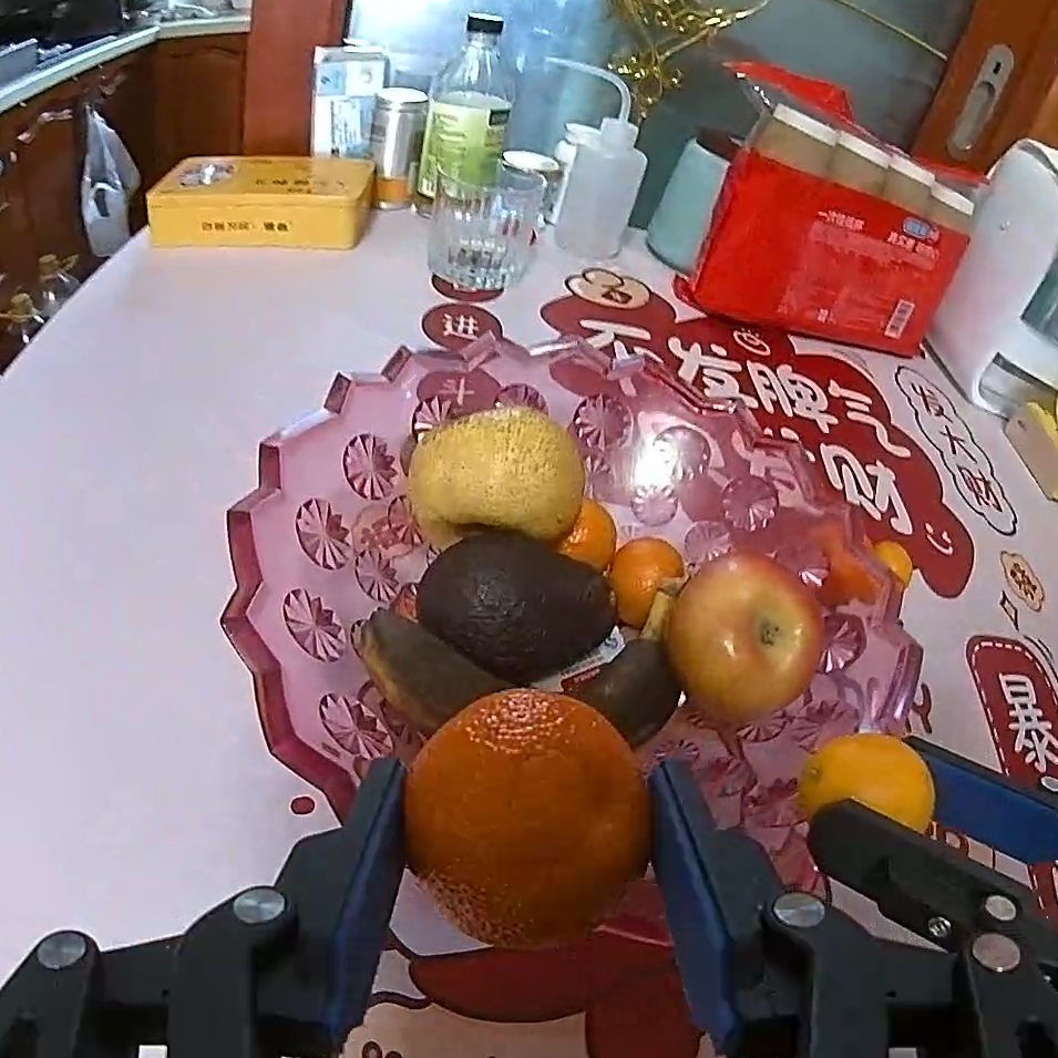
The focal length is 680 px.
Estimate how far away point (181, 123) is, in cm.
145.3
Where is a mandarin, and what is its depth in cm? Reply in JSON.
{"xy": [525, 793], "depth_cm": 10.0}
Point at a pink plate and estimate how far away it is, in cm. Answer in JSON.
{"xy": [322, 548], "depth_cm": 26.0}
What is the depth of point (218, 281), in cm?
43.6
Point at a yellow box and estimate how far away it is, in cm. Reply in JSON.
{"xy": [310, 203], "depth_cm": 45.1}
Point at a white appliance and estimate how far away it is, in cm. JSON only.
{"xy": [1049, 268], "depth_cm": 43.5}
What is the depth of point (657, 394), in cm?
33.7
